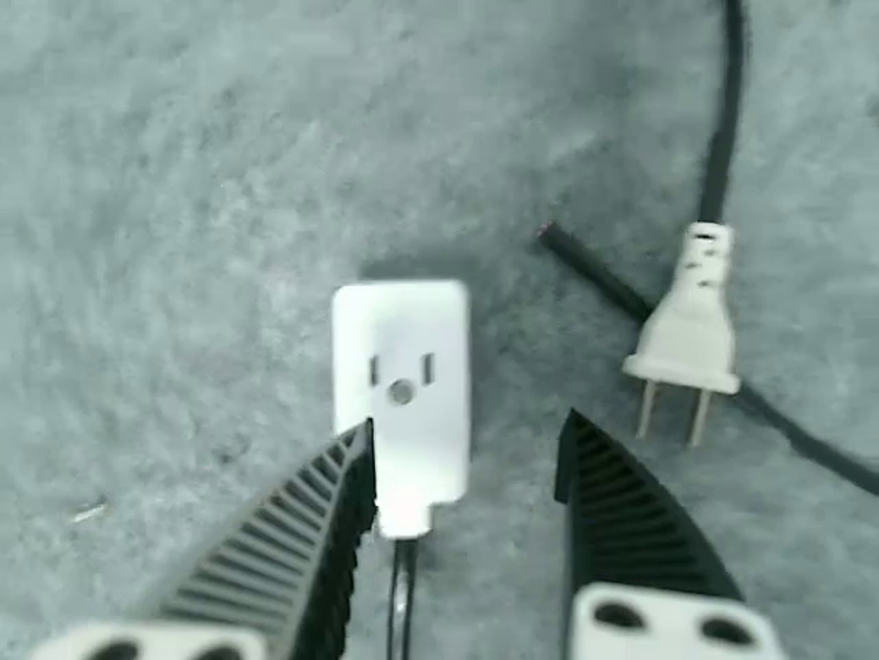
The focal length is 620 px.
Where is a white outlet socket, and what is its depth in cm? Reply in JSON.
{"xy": [400, 371], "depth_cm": 12.9}
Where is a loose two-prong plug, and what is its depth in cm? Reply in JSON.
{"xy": [684, 332], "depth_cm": 13.1}
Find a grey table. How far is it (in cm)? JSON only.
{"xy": [166, 208], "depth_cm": 14.1}
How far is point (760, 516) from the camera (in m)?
0.145
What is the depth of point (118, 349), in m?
0.145
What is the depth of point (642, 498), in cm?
9.7
